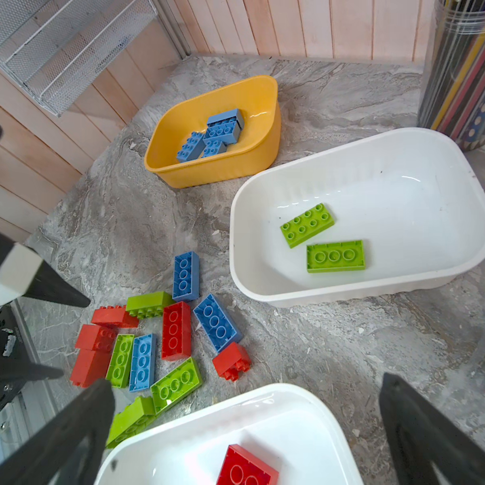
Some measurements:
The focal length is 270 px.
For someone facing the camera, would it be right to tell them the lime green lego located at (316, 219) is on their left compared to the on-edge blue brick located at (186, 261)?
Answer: yes
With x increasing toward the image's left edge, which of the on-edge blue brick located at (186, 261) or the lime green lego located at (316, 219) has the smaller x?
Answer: the lime green lego
